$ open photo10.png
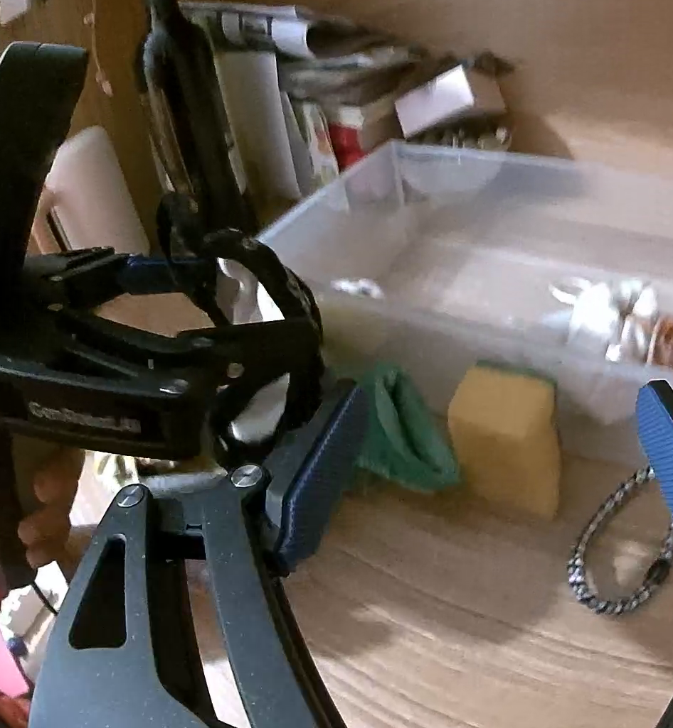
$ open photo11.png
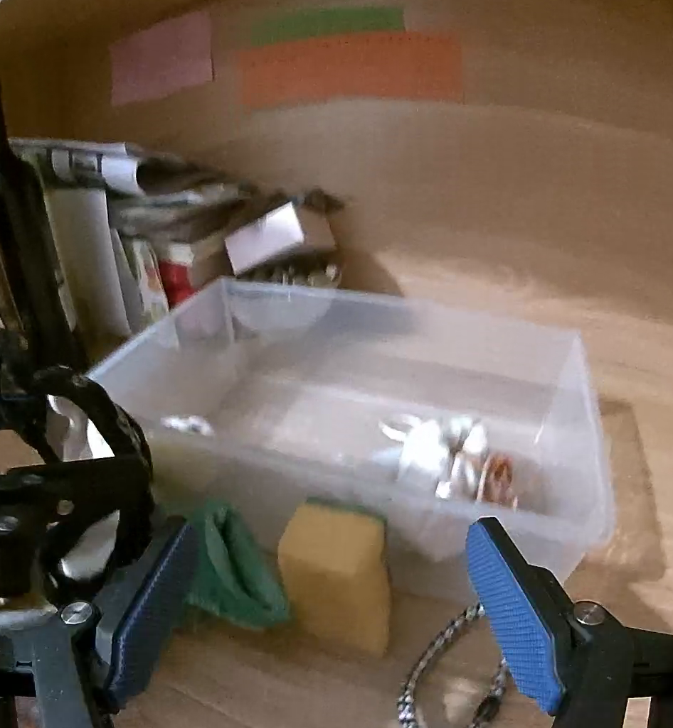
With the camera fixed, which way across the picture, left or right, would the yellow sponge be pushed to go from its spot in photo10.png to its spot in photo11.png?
Left

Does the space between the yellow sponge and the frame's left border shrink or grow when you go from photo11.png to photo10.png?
Grow

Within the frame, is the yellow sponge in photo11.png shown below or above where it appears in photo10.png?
Below

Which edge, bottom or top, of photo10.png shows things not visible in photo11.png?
Bottom

